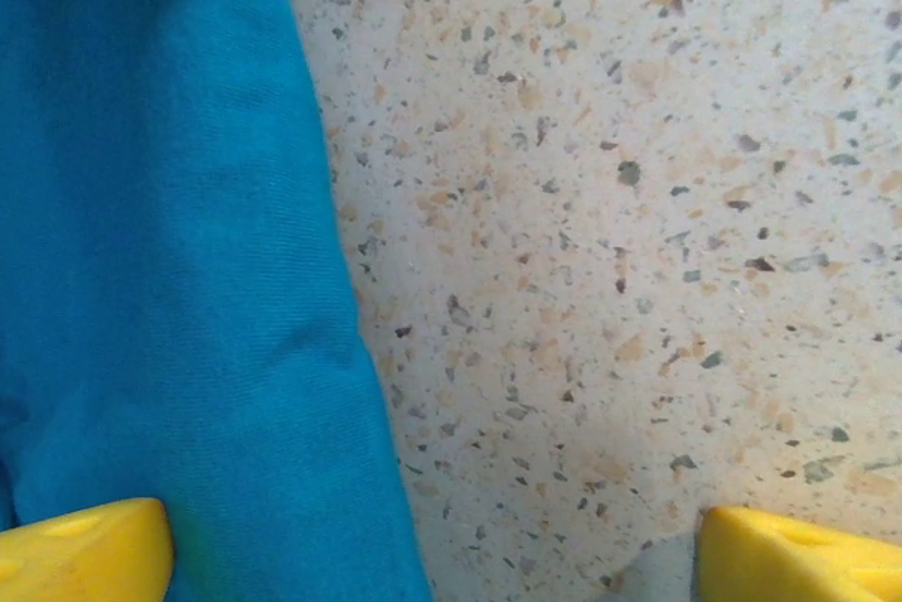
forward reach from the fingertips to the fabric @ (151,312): 1.8 cm
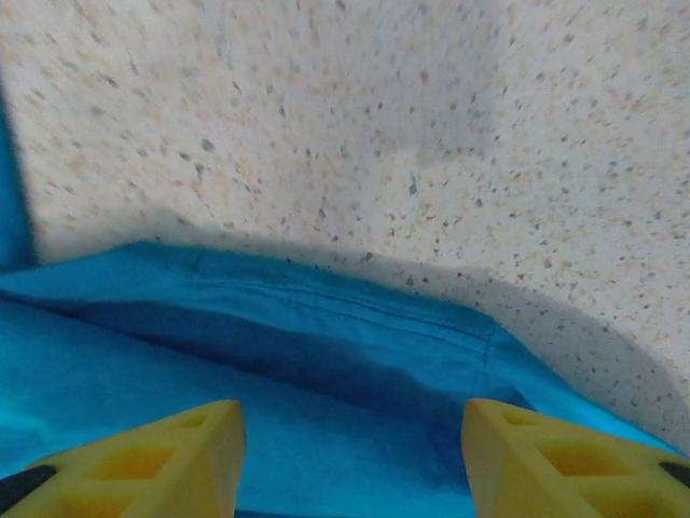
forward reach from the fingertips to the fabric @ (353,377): 6.0 cm
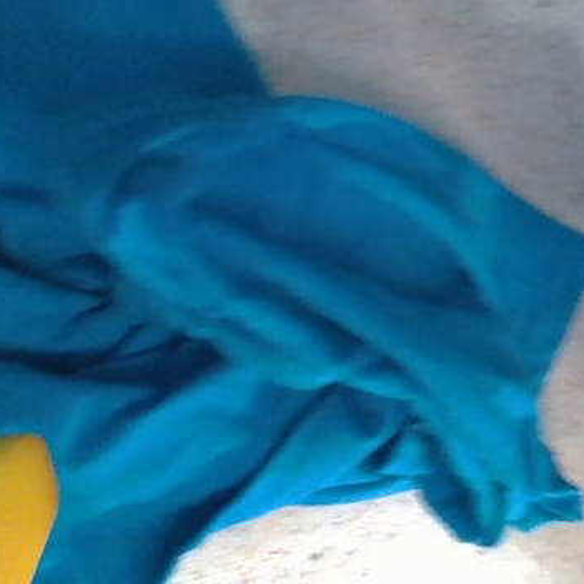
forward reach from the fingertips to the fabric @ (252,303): 9.5 cm
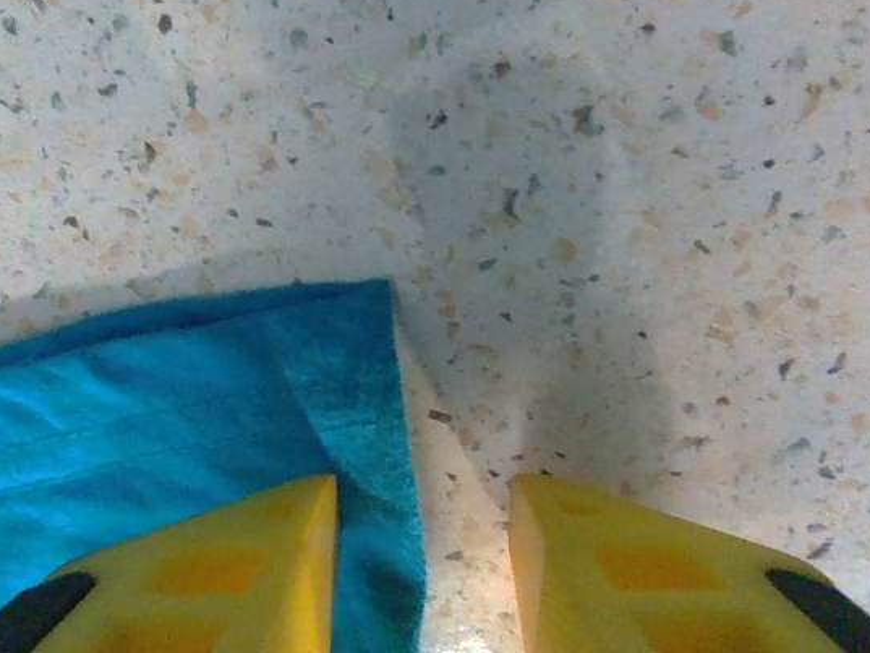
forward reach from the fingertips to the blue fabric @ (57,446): 1.0 cm
